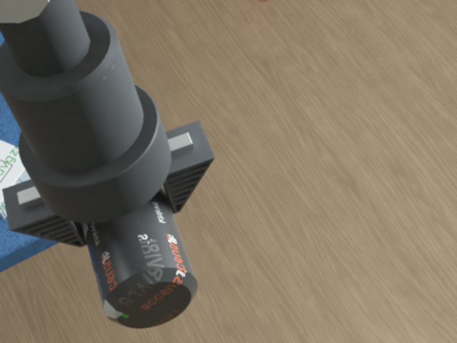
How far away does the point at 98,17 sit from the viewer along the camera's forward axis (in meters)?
0.440

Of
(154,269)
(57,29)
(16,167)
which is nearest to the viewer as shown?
(57,29)

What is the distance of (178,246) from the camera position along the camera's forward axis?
0.513 metres

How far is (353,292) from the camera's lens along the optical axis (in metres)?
1.603

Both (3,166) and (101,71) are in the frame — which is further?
(3,166)

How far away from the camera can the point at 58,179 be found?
457mm

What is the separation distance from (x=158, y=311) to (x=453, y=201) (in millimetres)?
1284

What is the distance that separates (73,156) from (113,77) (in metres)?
0.051

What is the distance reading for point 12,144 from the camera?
0.916m

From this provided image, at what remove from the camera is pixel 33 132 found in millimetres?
435

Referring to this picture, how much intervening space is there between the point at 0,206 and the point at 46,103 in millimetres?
466

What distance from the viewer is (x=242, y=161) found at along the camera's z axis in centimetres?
177.3

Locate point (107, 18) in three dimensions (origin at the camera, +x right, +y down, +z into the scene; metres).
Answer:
(-0.297, -0.376, 2.008)

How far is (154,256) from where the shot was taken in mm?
494

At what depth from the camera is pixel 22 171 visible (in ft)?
2.838

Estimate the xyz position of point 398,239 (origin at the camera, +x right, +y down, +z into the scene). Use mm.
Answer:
(343, 137, 1656)

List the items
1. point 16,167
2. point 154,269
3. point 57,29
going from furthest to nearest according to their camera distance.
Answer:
point 16,167
point 154,269
point 57,29

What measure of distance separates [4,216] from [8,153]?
6.9 cm

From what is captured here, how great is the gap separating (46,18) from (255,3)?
1652 millimetres

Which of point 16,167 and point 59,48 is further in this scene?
point 16,167

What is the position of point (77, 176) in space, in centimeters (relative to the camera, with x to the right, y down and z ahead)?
(-8.4, 0.3, 45.6)

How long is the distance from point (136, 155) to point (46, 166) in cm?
5.2
